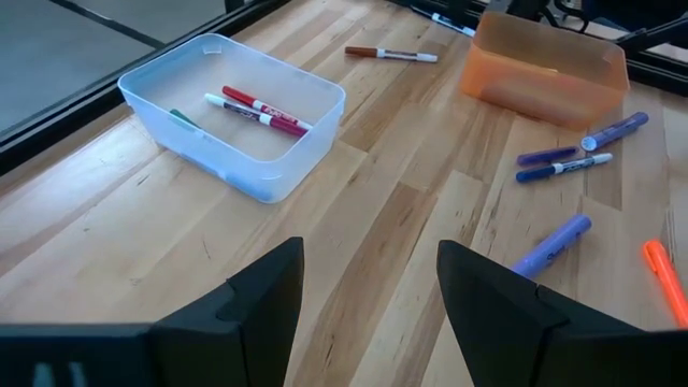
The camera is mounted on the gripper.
distance from camera to the spot at (402, 115) (mm) ... 431
the spot at (102, 94) depth estimate (mm) ... 380
the spot at (180, 62) to the spot at (331, 333) depth separation (mm) ... 105
the spot at (513, 295) camera distance (mm) ... 71
